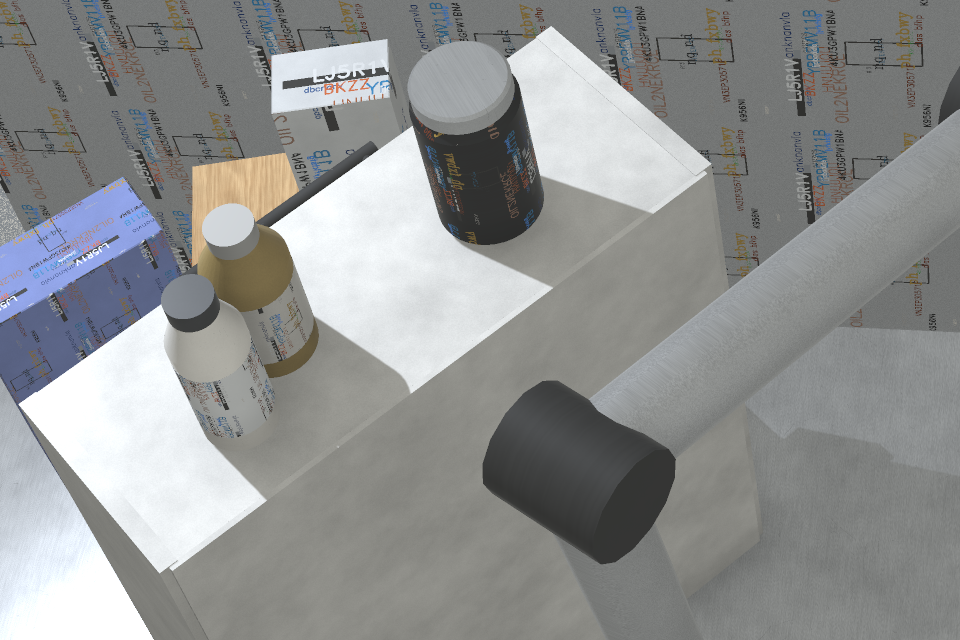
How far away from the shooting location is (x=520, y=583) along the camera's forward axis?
1.713m

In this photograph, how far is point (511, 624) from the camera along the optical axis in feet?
5.712

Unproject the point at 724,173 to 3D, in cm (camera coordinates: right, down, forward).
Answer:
(22.6, -13.5, 235.4)

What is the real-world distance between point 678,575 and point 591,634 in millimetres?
81

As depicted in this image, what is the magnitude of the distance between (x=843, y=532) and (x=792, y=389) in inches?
5.25

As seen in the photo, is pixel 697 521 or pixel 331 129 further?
pixel 331 129

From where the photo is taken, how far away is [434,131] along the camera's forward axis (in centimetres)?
145.5

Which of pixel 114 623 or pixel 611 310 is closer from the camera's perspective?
pixel 611 310

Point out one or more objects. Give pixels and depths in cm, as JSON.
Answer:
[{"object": "jar", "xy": [475, 142], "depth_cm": 145.0}]

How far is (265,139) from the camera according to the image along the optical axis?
7.966 ft

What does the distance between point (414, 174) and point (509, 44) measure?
27.27 inches

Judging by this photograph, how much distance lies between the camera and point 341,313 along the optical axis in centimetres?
152.6

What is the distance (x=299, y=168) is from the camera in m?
2.045

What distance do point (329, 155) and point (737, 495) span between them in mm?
445

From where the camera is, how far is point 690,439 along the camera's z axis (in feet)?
3.933

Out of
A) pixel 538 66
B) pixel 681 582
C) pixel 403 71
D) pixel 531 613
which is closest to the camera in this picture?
pixel 538 66

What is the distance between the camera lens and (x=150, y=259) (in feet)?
6.231

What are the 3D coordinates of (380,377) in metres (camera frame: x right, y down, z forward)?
(-0.058, 0.034, 1.495)
